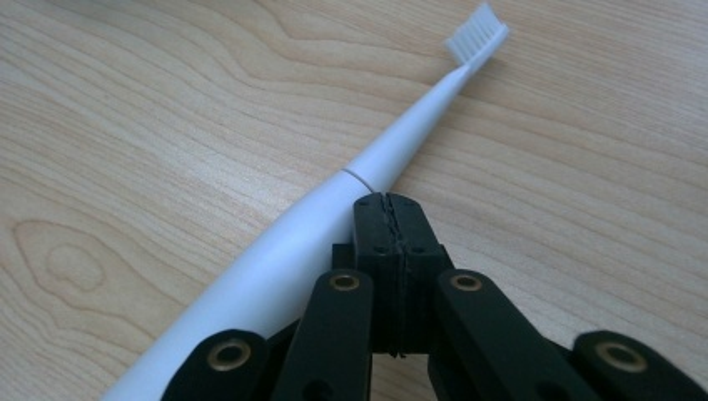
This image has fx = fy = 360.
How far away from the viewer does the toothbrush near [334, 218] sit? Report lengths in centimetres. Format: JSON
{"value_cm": 9.3}

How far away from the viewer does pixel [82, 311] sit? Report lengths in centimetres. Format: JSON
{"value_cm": 11.8}

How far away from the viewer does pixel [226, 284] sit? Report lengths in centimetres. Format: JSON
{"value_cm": 10.0}

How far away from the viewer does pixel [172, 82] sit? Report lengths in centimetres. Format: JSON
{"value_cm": 15.1}

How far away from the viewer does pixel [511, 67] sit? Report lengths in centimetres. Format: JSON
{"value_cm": 13.9}

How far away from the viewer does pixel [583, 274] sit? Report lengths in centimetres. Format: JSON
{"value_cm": 10.9}

